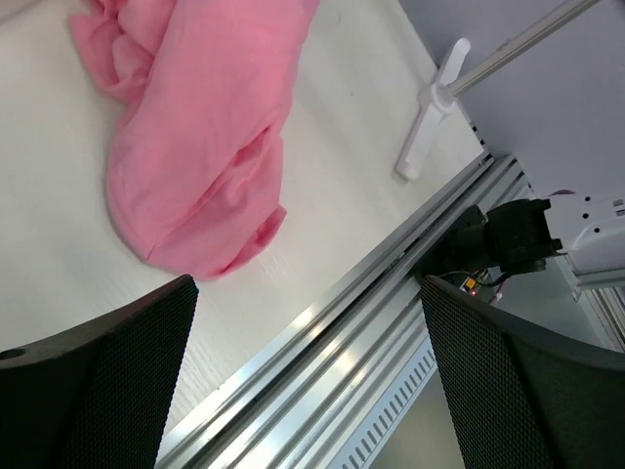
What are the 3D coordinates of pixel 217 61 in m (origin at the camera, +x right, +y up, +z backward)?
(-0.084, 0.154, -0.329)

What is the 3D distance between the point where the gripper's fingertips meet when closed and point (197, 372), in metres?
0.227

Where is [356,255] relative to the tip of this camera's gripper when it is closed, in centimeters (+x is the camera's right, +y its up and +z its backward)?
(5.4, -0.2, -31.1)

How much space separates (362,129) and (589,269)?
0.572 metres

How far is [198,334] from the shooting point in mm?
337

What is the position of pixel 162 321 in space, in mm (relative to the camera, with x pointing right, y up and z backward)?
(-47, -26, -118)

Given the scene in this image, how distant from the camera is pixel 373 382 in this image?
0.426m

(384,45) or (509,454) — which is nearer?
(509,454)

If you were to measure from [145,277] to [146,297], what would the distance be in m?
0.225

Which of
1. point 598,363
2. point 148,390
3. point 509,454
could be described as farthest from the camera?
point 148,390

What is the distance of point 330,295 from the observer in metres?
0.426

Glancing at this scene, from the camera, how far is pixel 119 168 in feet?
1.025

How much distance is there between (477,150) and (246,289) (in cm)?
51.3

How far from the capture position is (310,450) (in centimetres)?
36.4

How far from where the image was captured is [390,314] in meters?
0.466

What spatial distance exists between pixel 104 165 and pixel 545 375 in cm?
35.3

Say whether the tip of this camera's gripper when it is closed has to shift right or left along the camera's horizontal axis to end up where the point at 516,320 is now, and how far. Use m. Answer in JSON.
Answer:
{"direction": "right", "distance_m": 0.055}

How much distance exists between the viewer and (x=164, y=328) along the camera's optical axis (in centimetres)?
12.0

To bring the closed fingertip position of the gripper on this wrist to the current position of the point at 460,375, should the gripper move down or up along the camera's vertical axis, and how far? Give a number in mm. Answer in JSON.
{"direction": "down", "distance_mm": 22}

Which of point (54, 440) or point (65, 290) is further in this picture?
point (65, 290)

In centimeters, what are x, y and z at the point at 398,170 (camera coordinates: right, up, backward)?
(11.8, 9.4, -53.0)

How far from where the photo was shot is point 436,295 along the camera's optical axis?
0.138m

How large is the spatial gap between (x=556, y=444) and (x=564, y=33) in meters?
0.731

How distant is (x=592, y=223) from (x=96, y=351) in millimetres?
468

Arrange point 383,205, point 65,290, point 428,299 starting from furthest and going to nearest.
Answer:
point 383,205 → point 65,290 → point 428,299

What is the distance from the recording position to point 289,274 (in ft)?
1.323

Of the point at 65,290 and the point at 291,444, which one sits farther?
the point at 291,444
